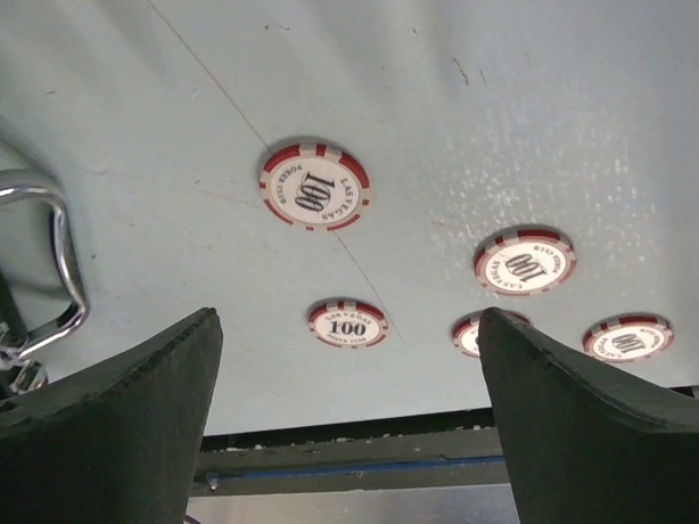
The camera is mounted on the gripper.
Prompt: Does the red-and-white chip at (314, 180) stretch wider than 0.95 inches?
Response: yes

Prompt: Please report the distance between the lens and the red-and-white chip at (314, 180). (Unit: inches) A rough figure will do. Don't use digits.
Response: seven inches

